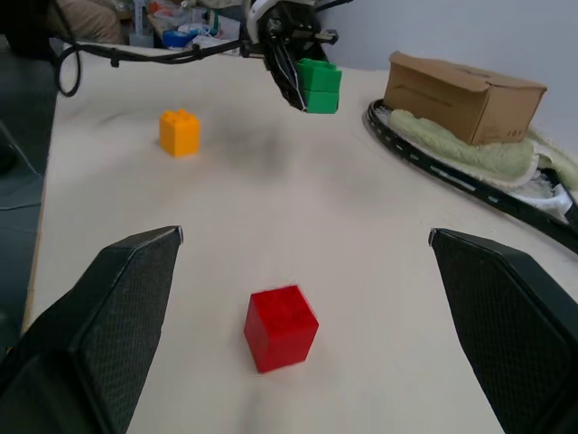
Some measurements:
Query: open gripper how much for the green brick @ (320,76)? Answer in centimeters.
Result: 3.6
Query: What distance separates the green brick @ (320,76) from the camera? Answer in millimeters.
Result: 306
